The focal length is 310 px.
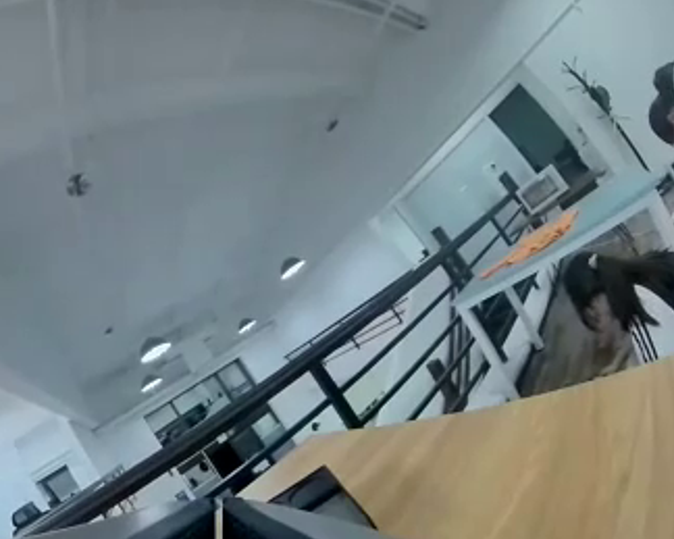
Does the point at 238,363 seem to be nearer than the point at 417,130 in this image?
No

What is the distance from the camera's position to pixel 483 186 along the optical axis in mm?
5944

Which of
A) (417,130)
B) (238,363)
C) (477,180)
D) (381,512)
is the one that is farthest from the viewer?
(238,363)

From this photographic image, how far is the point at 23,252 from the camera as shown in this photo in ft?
7.220

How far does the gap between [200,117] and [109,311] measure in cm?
330.1

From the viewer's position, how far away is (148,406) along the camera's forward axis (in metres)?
5.717

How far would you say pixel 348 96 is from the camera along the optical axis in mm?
4806

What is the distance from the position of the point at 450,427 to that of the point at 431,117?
5068 mm

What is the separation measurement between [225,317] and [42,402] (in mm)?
4573

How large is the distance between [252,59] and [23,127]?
2.234m

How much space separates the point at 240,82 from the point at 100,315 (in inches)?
152.52

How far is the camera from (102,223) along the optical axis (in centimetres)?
293.2

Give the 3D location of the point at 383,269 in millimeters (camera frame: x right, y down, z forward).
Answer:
(921, -8, 6591)

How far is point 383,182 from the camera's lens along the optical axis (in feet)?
19.471

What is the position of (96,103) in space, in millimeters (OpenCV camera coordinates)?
(-1767, -1489, 2015)

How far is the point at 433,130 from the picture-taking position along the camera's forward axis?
4901mm

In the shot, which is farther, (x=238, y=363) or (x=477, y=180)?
(x=238, y=363)

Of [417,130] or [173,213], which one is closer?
[173,213]

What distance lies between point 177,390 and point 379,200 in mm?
5938

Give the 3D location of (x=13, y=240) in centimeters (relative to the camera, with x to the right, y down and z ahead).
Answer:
(-296.0, -48.6, 201.5)

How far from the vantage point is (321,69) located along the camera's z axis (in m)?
3.890

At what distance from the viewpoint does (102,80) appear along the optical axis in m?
1.927

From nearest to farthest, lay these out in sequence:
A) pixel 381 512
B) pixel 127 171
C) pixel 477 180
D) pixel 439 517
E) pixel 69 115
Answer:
pixel 439 517
pixel 381 512
pixel 69 115
pixel 127 171
pixel 477 180
